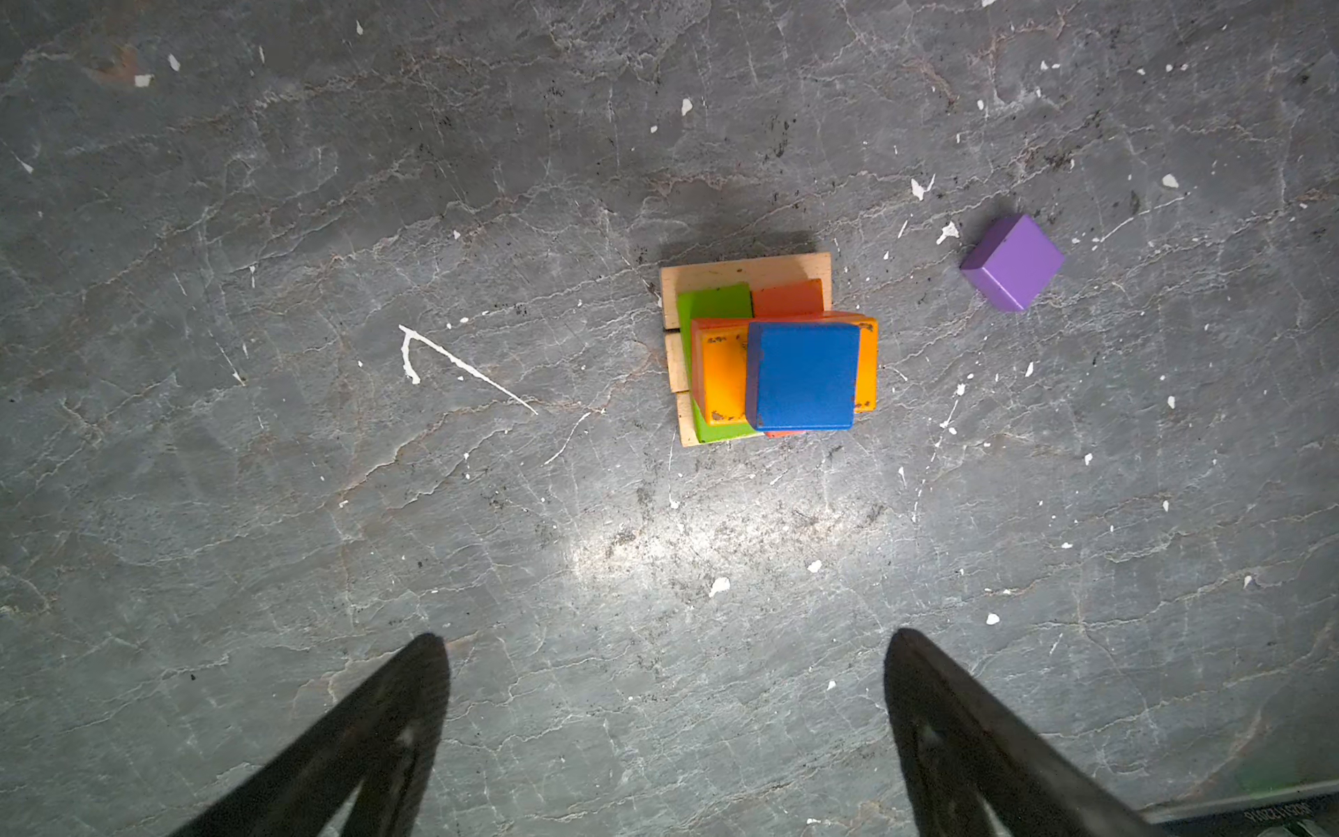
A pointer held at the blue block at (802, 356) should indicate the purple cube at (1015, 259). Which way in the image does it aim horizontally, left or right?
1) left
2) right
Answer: 2
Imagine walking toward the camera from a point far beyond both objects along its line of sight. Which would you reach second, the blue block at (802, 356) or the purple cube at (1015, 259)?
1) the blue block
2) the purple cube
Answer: 1
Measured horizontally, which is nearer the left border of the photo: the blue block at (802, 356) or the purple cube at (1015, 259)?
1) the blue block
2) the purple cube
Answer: 1
